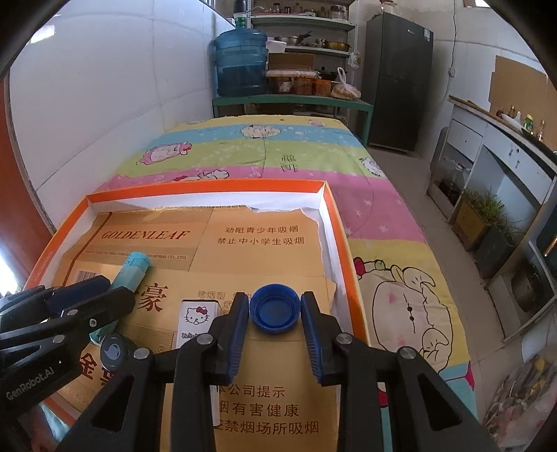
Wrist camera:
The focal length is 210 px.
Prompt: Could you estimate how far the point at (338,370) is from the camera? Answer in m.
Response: 0.066

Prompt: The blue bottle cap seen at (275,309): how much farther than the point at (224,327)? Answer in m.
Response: 0.039

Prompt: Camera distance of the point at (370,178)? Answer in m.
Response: 0.277

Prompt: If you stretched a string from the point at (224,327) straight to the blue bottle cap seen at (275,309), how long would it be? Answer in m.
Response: 0.045

